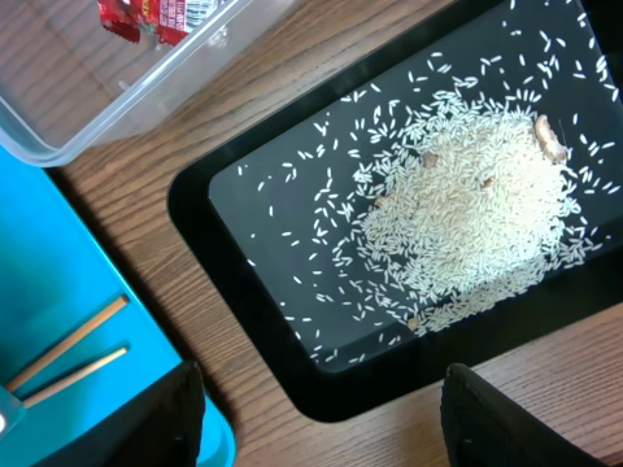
For the fingers to point straight at the black tray near (334,391), how much horizontal and vertical travel is needed (cm)? 0.9 cm to the right, 15.5 cm down
Tell me the distance from the camera to the wooden chopstick near (118,304). (in cm) 30.7 cm
If the hand keeps moving straight where it points, how far until the fingertips are level with the black tray near (334,391) (cm)? 15.2 cm
In which direction and by how much should the end effector translate sideways to align with the wooden chopstick near (118,304) (cm)? 14.9 cm to the left
